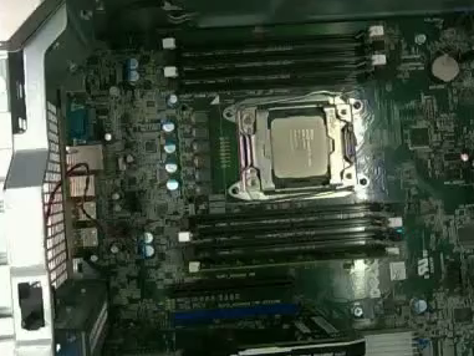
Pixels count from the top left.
Prompt: What's the grasp width for the processor located at <299, 142>, in centimeters?
Response: roughly 4.1 cm

